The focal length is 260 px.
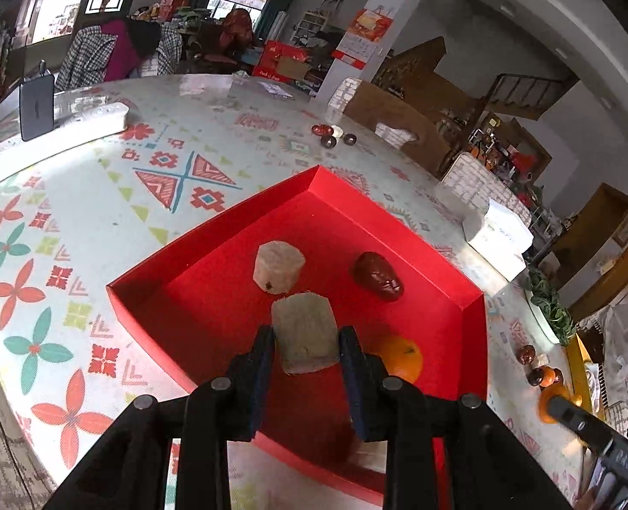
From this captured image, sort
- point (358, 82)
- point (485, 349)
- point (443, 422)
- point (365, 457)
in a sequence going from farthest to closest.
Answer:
point (358, 82)
point (485, 349)
point (365, 457)
point (443, 422)

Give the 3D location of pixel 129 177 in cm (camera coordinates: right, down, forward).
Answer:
(-16.6, -7.2, 18.9)

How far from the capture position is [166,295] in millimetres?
137

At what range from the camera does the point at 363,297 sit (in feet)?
0.684

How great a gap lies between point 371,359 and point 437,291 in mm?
206

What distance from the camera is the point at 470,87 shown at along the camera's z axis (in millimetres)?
3244

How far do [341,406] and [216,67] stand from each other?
11.213ft

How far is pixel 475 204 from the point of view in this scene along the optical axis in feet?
2.725

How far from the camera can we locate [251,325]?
0.150 meters

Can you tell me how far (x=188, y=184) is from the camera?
215mm

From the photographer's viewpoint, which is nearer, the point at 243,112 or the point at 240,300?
the point at 240,300

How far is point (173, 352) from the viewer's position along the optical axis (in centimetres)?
11.7

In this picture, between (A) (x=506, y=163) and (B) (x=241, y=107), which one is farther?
(A) (x=506, y=163)

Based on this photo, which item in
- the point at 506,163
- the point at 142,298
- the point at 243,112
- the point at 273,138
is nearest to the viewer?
the point at 142,298

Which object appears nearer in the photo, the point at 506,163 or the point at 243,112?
the point at 243,112

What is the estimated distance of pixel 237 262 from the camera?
0.177 m

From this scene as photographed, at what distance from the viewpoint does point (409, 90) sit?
10.419 ft

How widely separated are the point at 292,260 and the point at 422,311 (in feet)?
0.462

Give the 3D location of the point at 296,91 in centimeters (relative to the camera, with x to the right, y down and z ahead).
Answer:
(-5.2, -51.5, 71.3)

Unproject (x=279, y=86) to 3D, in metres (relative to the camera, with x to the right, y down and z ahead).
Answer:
(-0.101, -0.513, 0.678)

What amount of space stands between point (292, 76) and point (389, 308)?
8.882 feet

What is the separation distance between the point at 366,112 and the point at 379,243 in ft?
2.516

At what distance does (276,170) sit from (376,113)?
72.5 centimetres
